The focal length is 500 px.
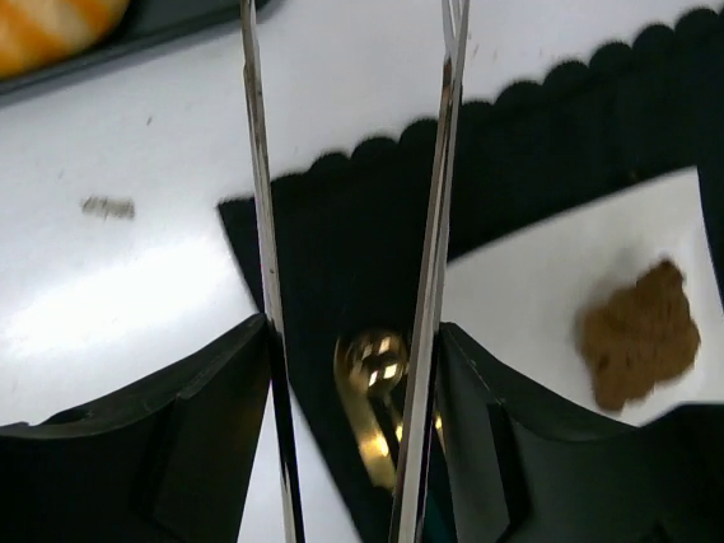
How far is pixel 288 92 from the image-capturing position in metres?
0.319

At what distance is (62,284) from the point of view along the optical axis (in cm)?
30.9

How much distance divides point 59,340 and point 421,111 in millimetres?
274

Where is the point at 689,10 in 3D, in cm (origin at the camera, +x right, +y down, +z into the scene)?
(23.8, -19.0, 35.6)

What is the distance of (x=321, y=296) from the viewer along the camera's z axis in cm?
32.7

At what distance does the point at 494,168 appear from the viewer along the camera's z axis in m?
0.339

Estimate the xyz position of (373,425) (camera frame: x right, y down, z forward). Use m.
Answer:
(0.008, 0.106, 0.342)

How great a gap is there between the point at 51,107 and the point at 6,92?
0.072 feet

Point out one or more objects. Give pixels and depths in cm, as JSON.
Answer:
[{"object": "golden roll", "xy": [41, 13], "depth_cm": 26.4}]

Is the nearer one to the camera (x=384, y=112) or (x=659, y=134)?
(x=384, y=112)

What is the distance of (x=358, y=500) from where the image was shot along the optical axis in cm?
34.7

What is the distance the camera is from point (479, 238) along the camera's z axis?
0.341m

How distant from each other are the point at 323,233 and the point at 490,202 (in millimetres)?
116

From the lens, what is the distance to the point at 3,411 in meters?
0.310

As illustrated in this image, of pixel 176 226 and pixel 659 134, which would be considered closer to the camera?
pixel 176 226

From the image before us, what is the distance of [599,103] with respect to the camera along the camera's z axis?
347 mm

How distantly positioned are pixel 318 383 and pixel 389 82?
205 mm

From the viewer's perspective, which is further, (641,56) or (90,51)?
(641,56)
